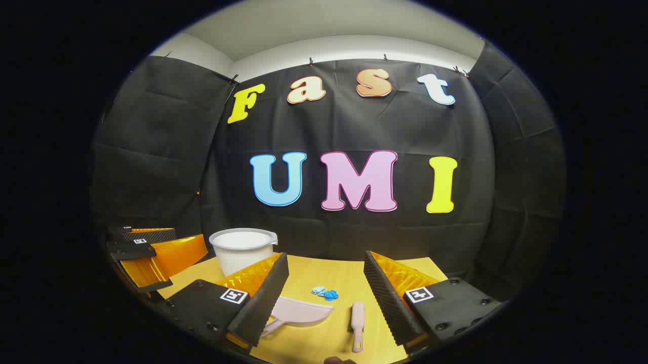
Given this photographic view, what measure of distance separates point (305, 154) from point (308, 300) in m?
0.694

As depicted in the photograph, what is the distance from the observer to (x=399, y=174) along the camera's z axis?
661 millimetres

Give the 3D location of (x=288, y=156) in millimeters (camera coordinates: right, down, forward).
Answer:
(-183, -168, 783)

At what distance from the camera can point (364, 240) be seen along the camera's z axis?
0.700 m

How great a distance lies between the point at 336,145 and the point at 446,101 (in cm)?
71.3

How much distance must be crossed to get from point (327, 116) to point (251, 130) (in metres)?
0.452

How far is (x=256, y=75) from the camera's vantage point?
871mm

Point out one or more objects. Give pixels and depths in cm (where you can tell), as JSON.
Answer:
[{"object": "trash", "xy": [327, 294], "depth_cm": 39.2}, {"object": "broom", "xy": [358, 319]}, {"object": "bin", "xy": [243, 249]}, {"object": "dustpan", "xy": [298, 312]}]

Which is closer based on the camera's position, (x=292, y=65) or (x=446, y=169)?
(x=446, y=169)

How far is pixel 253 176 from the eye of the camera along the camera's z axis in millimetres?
822

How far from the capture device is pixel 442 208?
61.1cm

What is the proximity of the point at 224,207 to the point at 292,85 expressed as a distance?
92.8 cm

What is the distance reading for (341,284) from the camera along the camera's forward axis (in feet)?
1.579

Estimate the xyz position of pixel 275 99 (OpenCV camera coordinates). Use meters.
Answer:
(-0.298, -0.586, 0.812)

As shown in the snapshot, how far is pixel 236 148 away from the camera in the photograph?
845 millimetres

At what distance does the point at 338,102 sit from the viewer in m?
0.730
